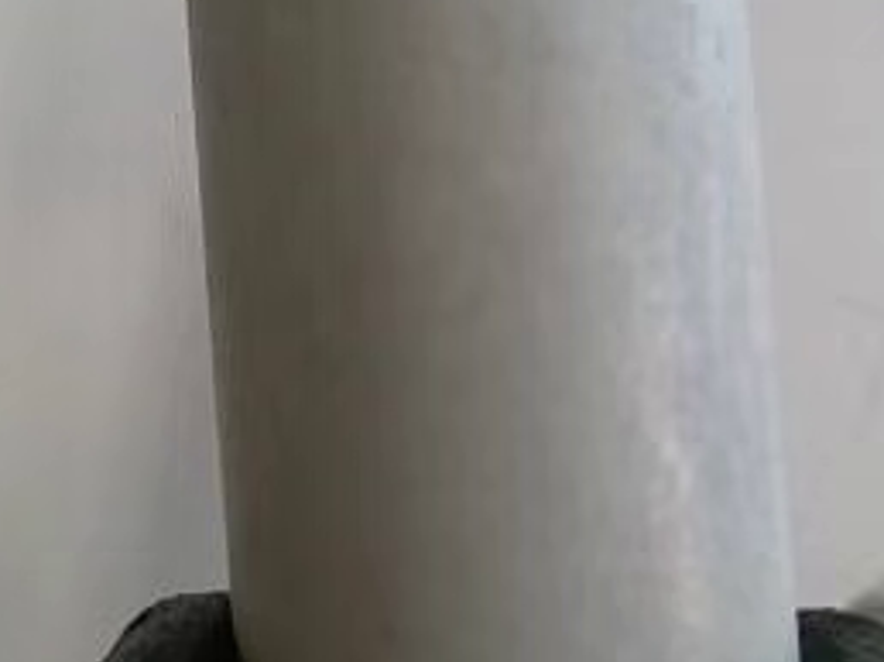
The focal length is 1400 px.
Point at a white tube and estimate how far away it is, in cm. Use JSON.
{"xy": [471, 25], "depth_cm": 7.2}
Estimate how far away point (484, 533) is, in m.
0.074
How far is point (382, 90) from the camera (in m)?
0.073
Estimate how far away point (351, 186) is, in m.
0.074
